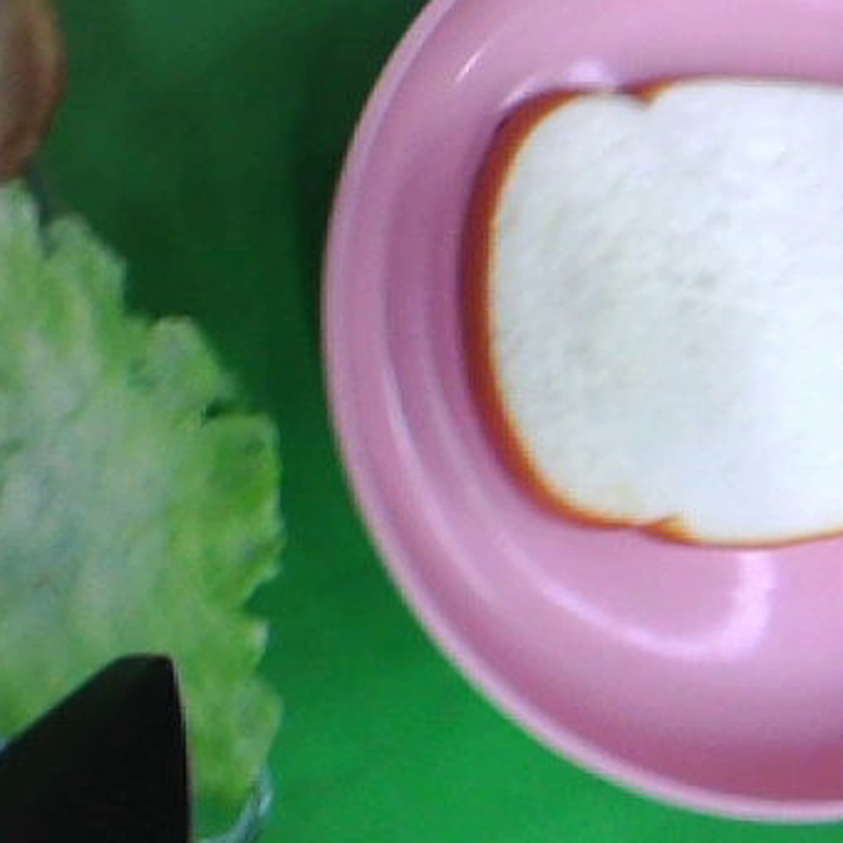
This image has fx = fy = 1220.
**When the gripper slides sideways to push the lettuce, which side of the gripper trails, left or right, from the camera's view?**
Right.

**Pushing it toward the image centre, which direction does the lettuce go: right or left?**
Right.

